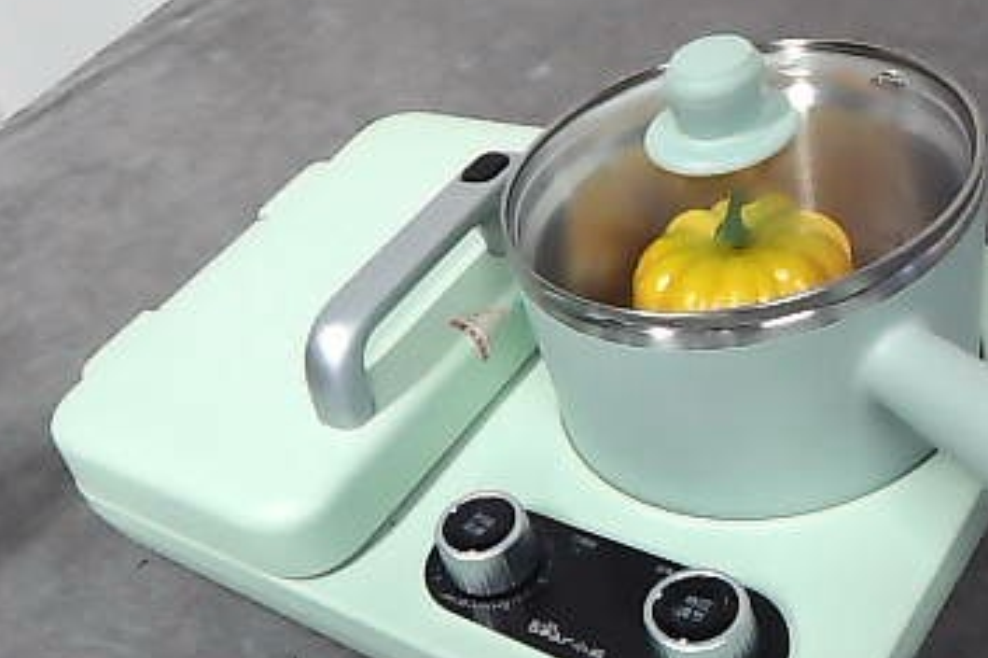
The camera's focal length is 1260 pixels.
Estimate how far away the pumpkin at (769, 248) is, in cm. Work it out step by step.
Physical span ≈ 7.6 cm
Opposite edges: (635, 262), (850, 241)
Span in pixels = √((850 - 635)² + (262 - 241)²) = 216 px
Depth = focal length × physical span / span in pixels = 1260 × 7.6 / 216 = 44.3 cm
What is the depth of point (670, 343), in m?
0.380
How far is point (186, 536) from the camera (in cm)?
50.1
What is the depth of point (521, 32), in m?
0.848
